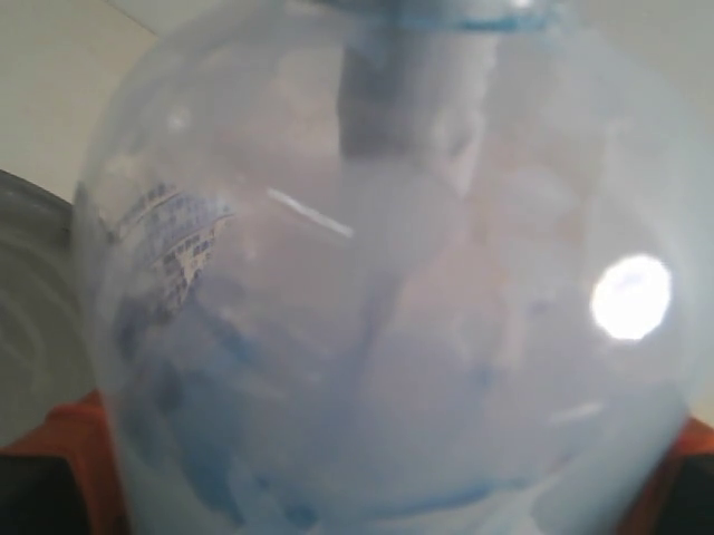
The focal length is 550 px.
How far away from the viewer does pixel x=649, y=161 sit? Report lengths in cm.
Approx. 40 cm
Which is at less depth: pixel x=112, y=50 or pixel x=655, y=215?
Pixel x=655, y=215
What distance separates pixel x=77, y=62 from the camera? Report lengths in cm.
Approx. 43 cm
